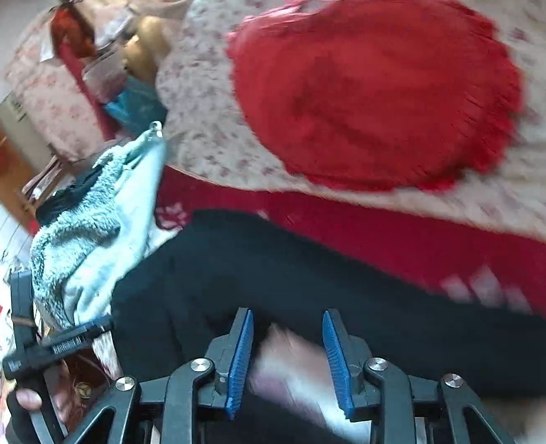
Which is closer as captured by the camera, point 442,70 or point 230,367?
point 230,367

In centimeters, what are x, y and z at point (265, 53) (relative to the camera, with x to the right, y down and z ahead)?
(-1.2, -22.9, 29.2)

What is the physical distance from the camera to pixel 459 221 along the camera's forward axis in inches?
7.99

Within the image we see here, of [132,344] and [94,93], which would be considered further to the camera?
[94,93]

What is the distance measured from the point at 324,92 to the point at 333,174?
12.4 centimetres

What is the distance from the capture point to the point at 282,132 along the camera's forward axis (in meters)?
0.36

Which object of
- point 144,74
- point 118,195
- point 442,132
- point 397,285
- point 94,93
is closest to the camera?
point 397,285

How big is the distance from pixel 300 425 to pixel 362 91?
317 millimetres

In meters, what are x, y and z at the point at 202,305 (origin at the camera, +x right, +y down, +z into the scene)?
(-0.069, 0.080, 0.232)

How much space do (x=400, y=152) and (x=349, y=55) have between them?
128mm

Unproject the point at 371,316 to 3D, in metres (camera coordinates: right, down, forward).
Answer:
(0.070, 0.066, 0.164)

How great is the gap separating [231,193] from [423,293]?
35.3cm

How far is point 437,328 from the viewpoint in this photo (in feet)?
0.46

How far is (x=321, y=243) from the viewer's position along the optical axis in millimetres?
242

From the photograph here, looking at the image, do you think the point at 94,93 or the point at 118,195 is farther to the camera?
the point at 94,93

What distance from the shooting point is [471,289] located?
0.15 meters

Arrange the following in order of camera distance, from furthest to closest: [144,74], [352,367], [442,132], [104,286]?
[144,74], [104,286], [442,132], [352,367]

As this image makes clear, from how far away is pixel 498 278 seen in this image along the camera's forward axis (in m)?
0.14

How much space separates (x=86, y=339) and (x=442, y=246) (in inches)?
14.09

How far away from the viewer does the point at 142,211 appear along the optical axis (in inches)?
19.12

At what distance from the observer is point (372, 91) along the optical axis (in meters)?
0.24

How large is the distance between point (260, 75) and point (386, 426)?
37.8 centimetres

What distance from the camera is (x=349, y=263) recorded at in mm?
210
